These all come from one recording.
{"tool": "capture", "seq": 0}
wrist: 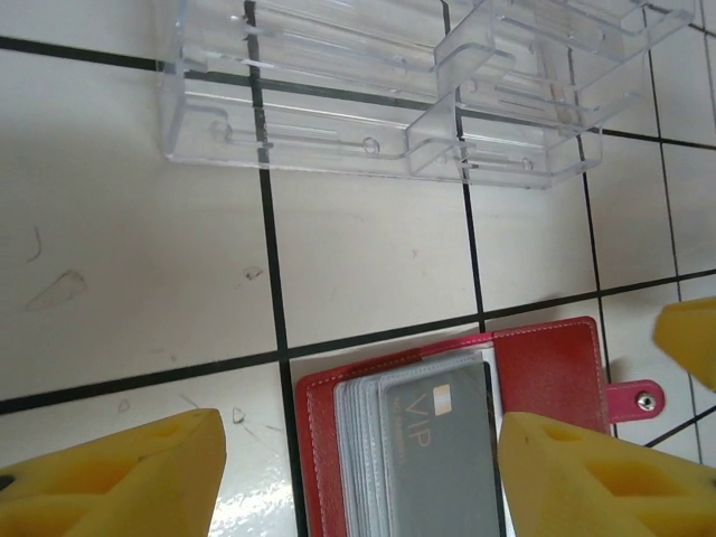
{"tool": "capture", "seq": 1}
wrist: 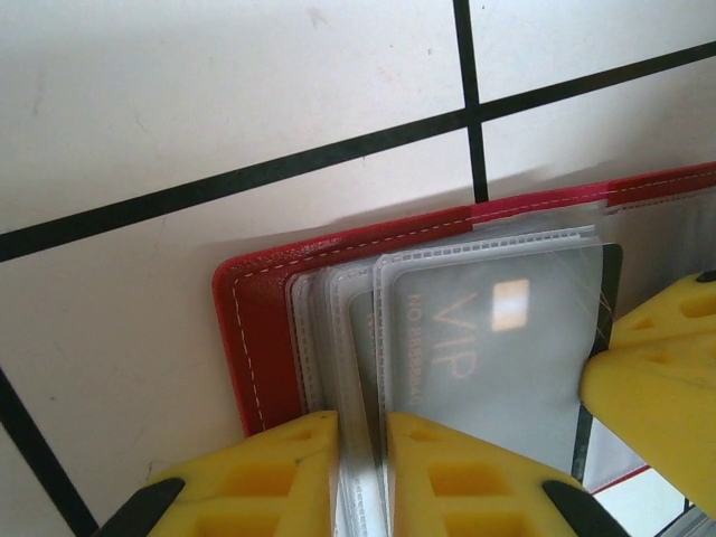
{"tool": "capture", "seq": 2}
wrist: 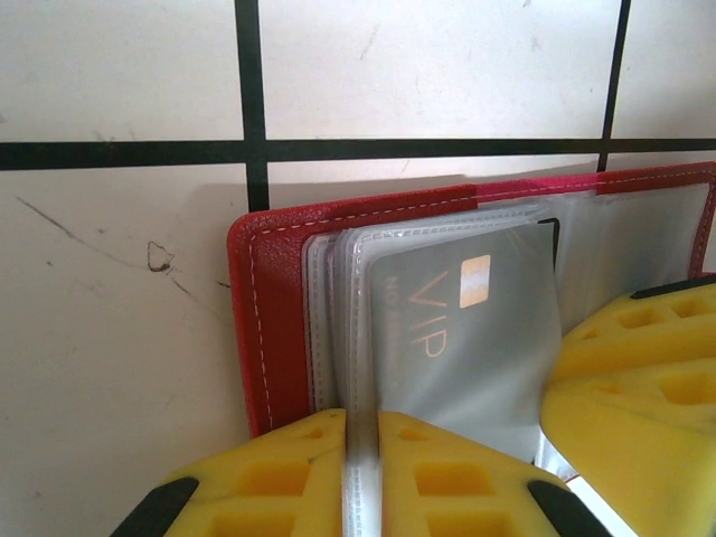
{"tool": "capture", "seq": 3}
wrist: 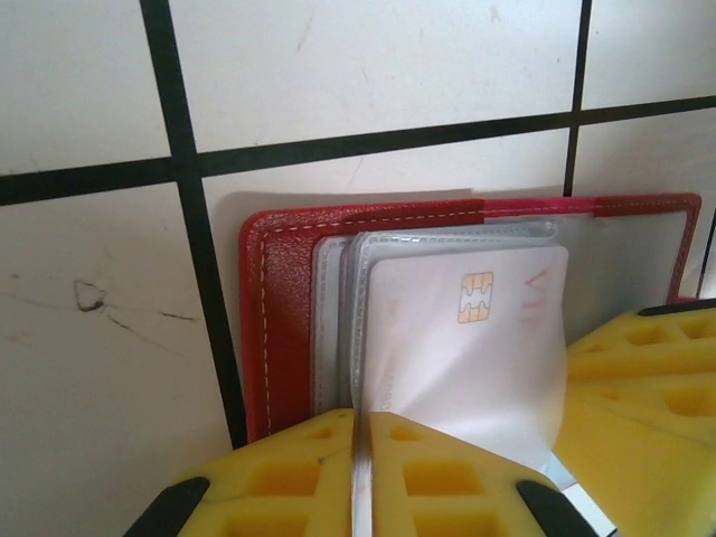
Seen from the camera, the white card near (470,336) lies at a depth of 100 mm.
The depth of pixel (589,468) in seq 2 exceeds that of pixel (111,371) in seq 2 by 25 mm.
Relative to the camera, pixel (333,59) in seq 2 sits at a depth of 82 mm.
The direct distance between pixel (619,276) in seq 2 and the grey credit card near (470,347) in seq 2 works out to 66 mm.
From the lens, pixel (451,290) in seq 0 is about 201 mm away.
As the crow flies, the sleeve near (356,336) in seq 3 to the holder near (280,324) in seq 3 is 16 mm.
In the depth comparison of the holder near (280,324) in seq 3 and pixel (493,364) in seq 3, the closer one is the holder near (280,324) in seq 3.
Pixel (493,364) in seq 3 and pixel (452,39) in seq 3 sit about 72 mm from each other.
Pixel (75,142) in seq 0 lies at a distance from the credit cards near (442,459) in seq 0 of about 170 mm.
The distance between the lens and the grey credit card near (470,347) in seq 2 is 102 mm.
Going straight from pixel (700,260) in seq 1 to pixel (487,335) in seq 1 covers 95 mm.
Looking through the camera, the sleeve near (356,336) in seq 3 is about 89 mm away.
